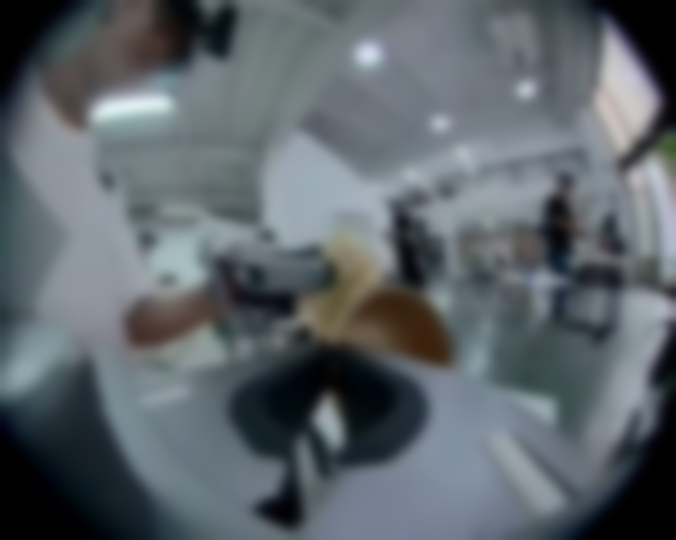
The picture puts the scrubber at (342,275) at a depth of 0.4 ft.
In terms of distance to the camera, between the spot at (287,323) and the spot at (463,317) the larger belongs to the spot at (463,317).
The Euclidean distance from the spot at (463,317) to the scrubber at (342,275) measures 8.2 ft.
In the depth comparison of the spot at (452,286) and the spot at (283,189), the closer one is the spot at (283,189).
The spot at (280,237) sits 6.0 ft from the camera.
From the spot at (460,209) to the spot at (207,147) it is 22.2 ft.
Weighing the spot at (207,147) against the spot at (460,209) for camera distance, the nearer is the spot at (207,147).
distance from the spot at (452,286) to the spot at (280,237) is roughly 13.7 ft
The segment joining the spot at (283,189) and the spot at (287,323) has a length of 5.2 ft.
